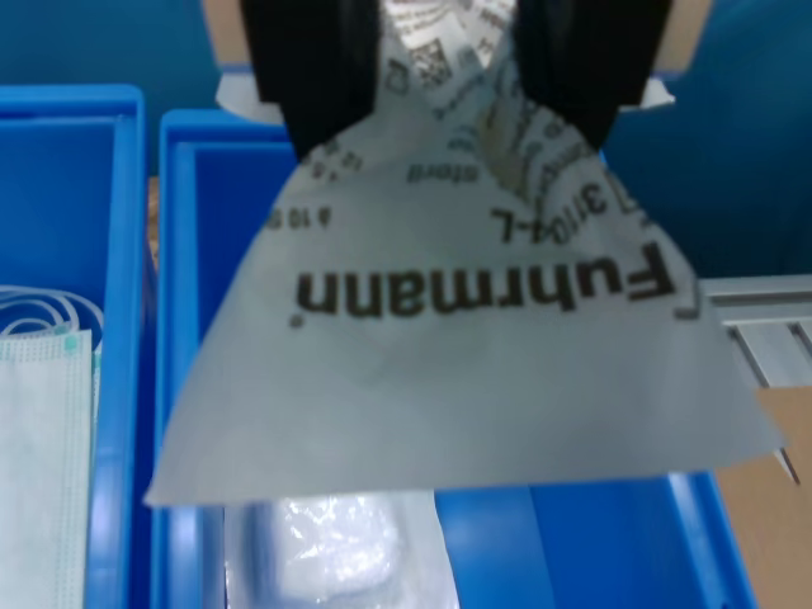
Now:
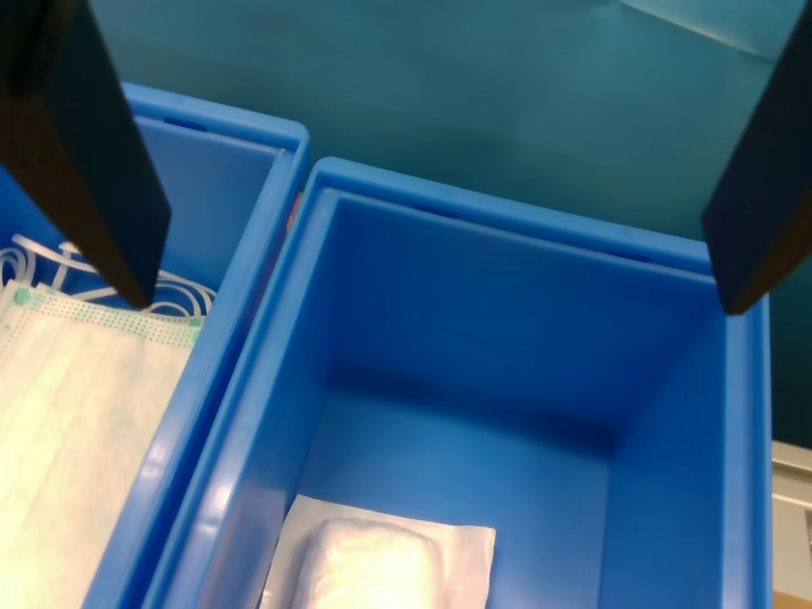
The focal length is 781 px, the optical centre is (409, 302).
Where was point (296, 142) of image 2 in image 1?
[133, 104]
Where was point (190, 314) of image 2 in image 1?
[52, 323]
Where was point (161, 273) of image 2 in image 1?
[8, 289]
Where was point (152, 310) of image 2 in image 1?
[10, 331]
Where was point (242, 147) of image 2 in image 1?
[75, 124]
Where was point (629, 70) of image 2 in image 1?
out of view
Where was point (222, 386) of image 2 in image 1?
[149, 360]
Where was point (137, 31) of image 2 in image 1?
out of view
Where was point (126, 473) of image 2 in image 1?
[47, 498]
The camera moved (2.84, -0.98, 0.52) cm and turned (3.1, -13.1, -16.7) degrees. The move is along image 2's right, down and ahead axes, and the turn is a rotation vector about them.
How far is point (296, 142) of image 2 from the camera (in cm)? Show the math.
Same point in image 1: (133, 104)
Lens distortion: small
Corrected for the turn = (133, 104) rotated by (-3.1, 13.1, 16.7) degrees = (379, 114)
Disparity in x = 379 − 296 = 83 px
Pixels from centre = 379 − 409 = -30 px
Depth = (focal length × move right − pixels from centre × move ahead) ÷ disparity = (781 × 2.84 − (-30) × 0.52) ÷ 83 = (2218.04 − (-15.6)) ÷ 83 = 2233.64 ÷ 83 = 26.9 cm
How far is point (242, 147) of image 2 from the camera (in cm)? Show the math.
Same point in image 1: (75, 124)
Lens distortion: small
Corrected for the turn = (75, 124) rotated by (-3.1, 13.1, 16.7) degrees = (324, 120)
Disparity in x = 324 − 242 = 82 px
Pixels from centre = 324 − 409 = -85 px
Depth = (focal length × move right − pixels from centre × move ahead) ÷ disparity = (781 × 2.84 − (-85) × 0.52) ÷ 82 = (2218.04 − (-44.2)) ÷ 82 = 2262.24 ÷ 82 = 27.6 cm
